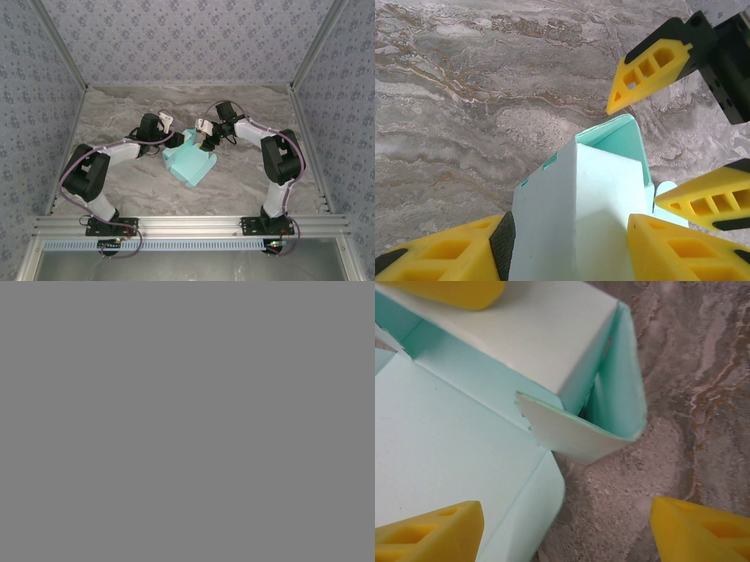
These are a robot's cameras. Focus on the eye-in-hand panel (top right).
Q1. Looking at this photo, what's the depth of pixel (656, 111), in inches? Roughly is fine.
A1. 12 inches

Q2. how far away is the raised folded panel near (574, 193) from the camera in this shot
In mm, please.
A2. 90 millimeters

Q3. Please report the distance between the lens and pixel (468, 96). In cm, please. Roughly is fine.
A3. 20 centimeters

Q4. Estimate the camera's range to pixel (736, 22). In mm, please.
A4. 131 millimeters

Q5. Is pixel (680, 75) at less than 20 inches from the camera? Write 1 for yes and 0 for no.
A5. 1

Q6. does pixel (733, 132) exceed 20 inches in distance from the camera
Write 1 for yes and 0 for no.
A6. 0

